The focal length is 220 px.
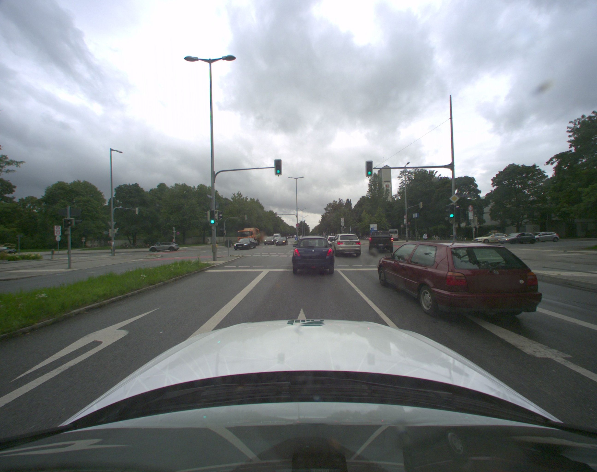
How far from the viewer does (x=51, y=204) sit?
53.8 m

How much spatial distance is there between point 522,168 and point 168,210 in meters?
67.3

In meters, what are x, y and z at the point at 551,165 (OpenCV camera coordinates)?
(21.10, -5.81, 18.91)

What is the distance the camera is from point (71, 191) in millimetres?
54228

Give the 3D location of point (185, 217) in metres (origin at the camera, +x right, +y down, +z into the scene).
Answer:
(-25.04, -3.50, 47.56)

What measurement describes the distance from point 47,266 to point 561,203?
132ft

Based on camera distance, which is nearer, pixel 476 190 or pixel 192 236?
pixel 476 190

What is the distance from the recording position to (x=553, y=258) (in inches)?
469

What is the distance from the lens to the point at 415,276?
4680 mm

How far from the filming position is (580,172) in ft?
54.4

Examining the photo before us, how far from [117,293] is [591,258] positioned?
64.2ft

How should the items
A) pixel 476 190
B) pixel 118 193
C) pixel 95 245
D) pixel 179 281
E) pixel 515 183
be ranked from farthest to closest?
pixel 95 245, pixel 118 193, pixel 476 190, pixel 515 183, pixel 179 281

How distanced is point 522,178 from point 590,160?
25695 millimetres

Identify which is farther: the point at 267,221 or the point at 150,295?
the point at 267,221

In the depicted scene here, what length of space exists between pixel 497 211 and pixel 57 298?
177 feet

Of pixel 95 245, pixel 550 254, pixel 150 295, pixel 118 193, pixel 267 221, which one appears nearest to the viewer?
pixel 150 295

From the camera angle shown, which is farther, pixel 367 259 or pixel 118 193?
pixel 118 193

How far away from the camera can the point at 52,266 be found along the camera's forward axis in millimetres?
15210

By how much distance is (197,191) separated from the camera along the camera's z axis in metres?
53.1

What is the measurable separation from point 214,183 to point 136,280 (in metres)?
8.75

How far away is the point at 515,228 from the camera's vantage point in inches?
1693

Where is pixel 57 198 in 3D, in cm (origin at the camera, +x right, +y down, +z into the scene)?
(-5753, -834, 5231)

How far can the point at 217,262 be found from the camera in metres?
12.9
